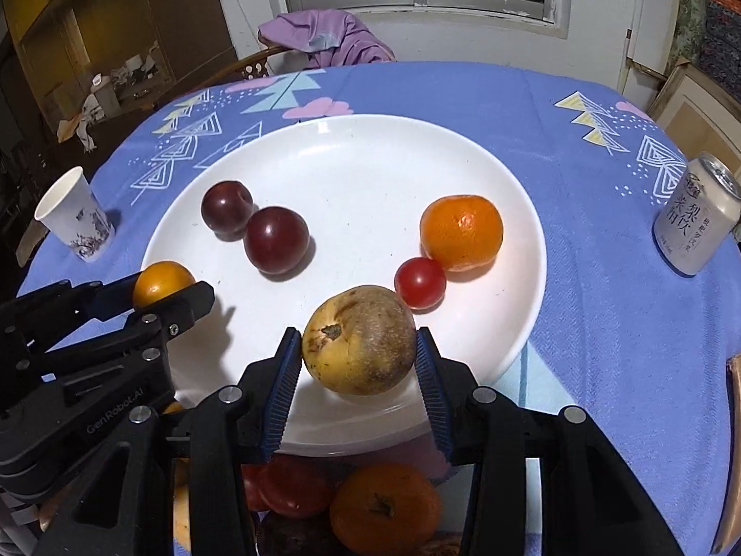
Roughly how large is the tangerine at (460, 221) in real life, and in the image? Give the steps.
True size ≈ 4.0 cm
Edge pixels: (459, 195), (464, 272)
Apparent size = √((464 − 459)² + (272 − 195)²) = 77 px
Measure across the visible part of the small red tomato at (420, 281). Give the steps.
True size ≈ 2.8 cm
Edge pixels: (405, 261), (438, 304)
Apparent size = √((438 − 405)² + (304 − 261)²) = 54 px
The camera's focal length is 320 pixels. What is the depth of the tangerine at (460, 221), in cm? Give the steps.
Depth = focal length × true size ÷ apparent size = 320 × 4.0 ÷ 77 = 16.6 cm
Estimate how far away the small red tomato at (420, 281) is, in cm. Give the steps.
Depth = focal length × true size ÷ apparent size = 320 × 2.8 ÷ 54 = 16.6 cm
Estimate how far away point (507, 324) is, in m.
0.136
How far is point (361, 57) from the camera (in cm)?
73.9
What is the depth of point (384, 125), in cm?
25.1
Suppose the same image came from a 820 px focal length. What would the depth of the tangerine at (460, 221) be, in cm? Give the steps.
Depth = focal length × true size ÷ apparent size = 820 × 4.0 ÷ 77 = 42.6 cm
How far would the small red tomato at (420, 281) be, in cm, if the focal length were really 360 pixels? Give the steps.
Depth = focal length × true size ÷ apparent size = 360 × 2.8 ÷ 54 = 18.7 cm
